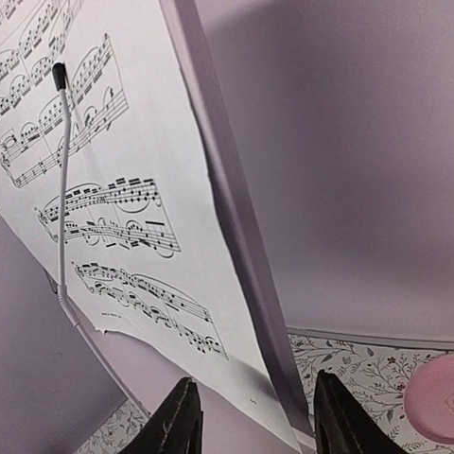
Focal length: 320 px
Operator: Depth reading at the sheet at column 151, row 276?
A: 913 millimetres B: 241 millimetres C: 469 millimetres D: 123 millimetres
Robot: D
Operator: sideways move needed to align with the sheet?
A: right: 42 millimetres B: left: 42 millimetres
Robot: B
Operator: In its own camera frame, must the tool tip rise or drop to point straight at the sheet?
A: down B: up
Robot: B
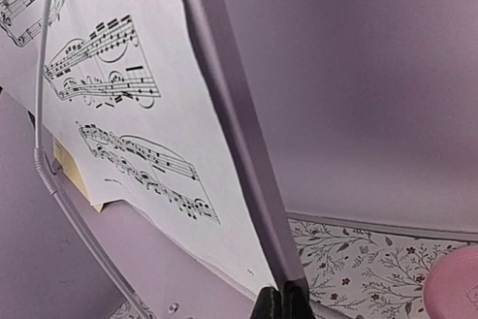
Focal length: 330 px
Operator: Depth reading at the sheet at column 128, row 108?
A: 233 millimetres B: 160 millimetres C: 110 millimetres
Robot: C
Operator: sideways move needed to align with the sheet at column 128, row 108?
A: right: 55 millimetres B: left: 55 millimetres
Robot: B
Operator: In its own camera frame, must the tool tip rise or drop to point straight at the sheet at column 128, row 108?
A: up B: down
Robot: A
